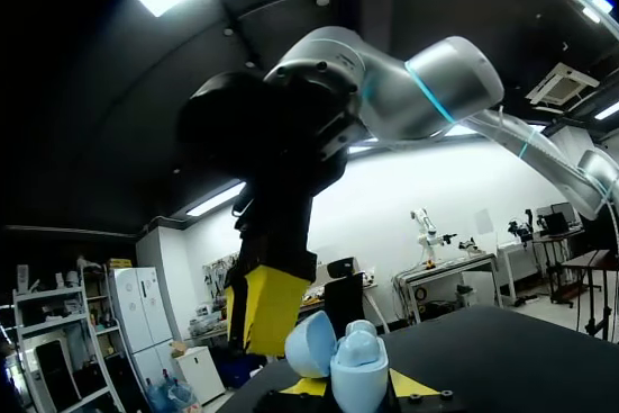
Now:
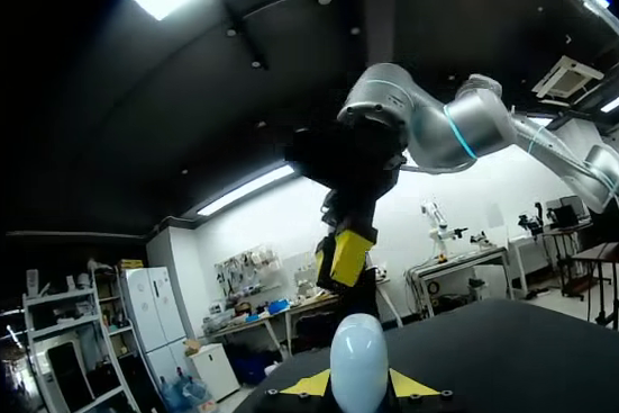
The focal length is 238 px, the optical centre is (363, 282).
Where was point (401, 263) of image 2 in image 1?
[389, 269]
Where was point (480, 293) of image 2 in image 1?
[467, 299]
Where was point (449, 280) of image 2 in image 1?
[437, 286]
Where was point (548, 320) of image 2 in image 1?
[537, 327]
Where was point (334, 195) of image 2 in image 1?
moved
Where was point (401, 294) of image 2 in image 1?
[388, 299]
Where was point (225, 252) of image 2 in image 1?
[213, 254]
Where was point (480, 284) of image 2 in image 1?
[468, 290]
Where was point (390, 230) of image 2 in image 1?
[379, 235]
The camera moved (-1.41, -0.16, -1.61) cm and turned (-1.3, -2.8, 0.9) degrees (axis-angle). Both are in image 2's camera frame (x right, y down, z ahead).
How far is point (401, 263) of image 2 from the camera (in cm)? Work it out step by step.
Match in image 1: (389, 269)
Lens distortion: small
With the camera's turn undone = (389, 269) rotated by (1.3, 2.8, -0.9) degrees = (401, 263)
Disparity in x = 401 - 401 = 0 px, too small to triangulate
Depth ≈ 304.2 cm
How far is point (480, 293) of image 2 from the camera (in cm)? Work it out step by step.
Match in image 1: (467, 299)
Lens distortion: too large to triangulate
Depth ≈ 262.3 cm
